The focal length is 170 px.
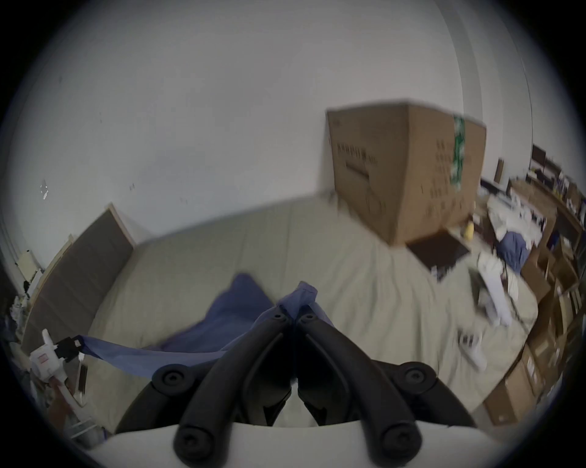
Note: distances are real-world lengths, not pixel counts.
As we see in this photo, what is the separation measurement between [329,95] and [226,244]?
0.943 metres

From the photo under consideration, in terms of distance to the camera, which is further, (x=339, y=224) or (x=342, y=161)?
(x=342, y=161)

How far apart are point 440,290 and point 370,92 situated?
3.493 feet

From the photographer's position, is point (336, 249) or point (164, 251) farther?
point (164, 251)

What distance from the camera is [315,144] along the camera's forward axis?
0.890 meters

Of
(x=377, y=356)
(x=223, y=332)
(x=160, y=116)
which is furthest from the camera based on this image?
(x=160, y=116)

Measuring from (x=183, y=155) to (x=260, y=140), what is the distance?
0.439 m

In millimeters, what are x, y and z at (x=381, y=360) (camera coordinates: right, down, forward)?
(194, 277, 283)

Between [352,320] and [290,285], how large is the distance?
0.210 m

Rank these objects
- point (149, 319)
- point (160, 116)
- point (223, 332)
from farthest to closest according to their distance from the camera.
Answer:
point (160, 116)
point (149, 319)
point (223, 332)

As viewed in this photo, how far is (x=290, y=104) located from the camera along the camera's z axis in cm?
74.1

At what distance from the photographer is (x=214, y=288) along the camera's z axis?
21.15 inches

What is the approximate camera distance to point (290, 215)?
2.840 feet

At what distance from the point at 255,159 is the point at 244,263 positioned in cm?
57.9

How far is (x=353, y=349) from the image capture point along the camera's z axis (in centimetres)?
6.2

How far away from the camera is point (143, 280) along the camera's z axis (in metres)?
0.623

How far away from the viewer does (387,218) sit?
549 millimetres

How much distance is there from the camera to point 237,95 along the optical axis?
664 millimetres

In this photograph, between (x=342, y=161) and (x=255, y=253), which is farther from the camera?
(x=342, y=161)

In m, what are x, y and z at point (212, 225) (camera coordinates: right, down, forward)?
(-0.453, -0.051, 0.922)

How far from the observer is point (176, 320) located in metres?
0.440

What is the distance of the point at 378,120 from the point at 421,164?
0.635ft

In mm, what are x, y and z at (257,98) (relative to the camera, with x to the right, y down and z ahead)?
(-176, -689, 694)
